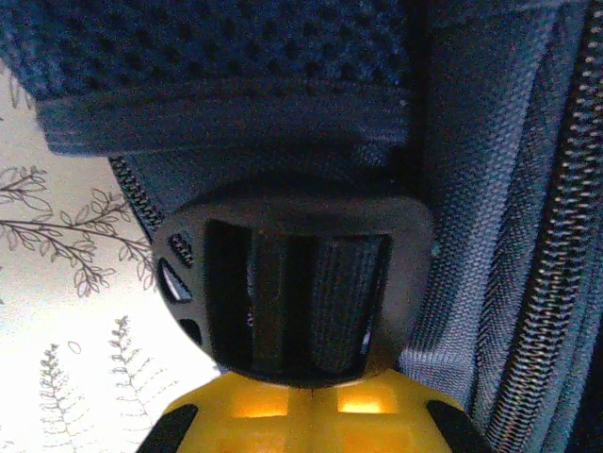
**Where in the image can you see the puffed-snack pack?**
no puffed-snack pack in view

**Need depth of the surface at 318,341 from the camera. [mm] No need to be exact.**
64 mm

**Do you see a buckle anywhere?**
yes

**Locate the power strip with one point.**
not in view

